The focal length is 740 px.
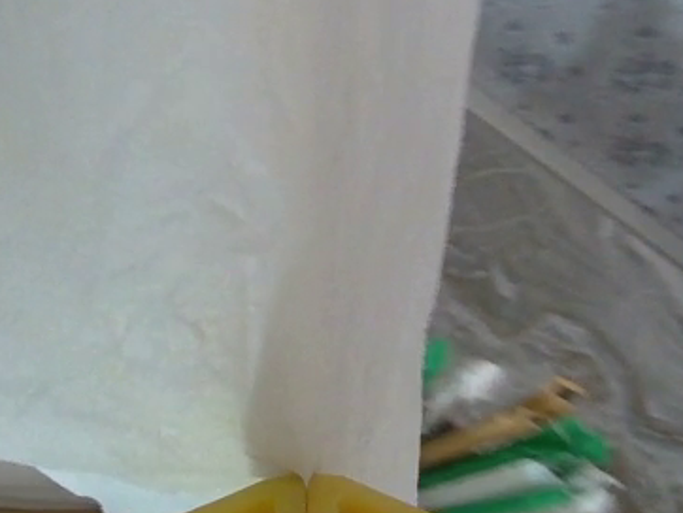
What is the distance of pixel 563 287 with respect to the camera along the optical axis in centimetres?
58.1

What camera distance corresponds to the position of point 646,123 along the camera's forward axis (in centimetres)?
56.0

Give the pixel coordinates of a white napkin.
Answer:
(59, 125)

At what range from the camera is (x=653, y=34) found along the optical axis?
489 mm

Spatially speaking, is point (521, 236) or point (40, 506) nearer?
point (40, 506)

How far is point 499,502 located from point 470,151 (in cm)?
31.8

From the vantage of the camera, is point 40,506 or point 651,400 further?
point 651,400

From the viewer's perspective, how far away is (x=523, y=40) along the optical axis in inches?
21.36

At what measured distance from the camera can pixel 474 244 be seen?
558 millimetres

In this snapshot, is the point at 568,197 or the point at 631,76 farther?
the point at 568,197

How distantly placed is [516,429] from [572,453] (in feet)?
0.079

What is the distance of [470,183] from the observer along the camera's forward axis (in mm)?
568

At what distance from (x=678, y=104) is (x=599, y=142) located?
0.255 feet

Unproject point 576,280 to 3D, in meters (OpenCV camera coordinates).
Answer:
(0.182, 0.018, 0.588)

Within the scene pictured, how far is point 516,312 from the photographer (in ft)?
1.839

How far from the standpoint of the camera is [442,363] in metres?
0.303

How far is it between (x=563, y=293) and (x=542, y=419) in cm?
30.1

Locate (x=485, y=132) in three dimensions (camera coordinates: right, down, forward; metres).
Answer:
(0.112, -0.097, 0.584)
